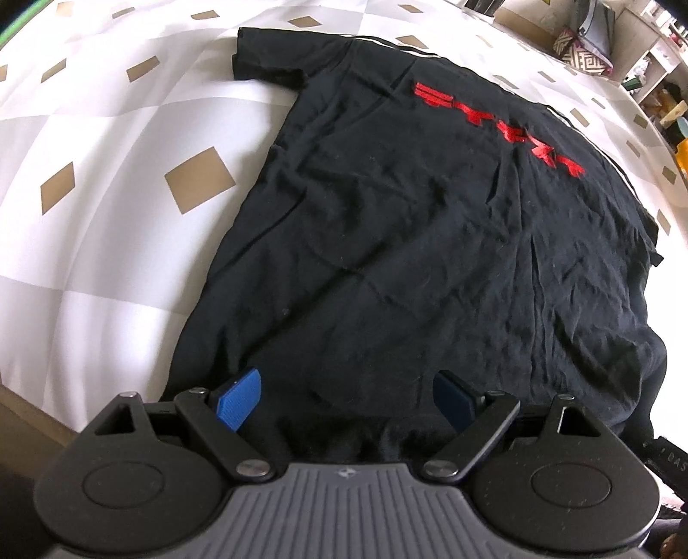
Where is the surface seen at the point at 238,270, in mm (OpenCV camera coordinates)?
(-65, -20, 184)

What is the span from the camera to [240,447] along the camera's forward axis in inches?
2.73

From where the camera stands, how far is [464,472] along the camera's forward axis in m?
0.061

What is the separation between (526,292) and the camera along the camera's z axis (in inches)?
8.89

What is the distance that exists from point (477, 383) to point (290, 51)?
0.334m

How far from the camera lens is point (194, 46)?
24.7cm

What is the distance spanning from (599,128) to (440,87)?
425 mm

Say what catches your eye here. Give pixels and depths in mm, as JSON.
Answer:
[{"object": "black T-shirt", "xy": [409, 236], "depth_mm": 217}]

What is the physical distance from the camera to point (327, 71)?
0.244m

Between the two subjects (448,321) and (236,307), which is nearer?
(236,307)

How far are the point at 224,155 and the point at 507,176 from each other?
0.800 feet

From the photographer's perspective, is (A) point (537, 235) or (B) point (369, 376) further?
(A) point (537, 235)

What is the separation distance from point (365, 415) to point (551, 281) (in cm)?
19.1

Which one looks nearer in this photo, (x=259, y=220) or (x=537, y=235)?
(x=259, y=220)

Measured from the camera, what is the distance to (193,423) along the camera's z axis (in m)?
0.077

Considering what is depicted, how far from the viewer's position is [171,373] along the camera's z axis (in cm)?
15.9

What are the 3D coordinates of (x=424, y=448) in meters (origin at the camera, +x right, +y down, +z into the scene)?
(0.047, 0.089, 0.181)

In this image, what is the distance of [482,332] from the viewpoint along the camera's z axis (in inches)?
8.25
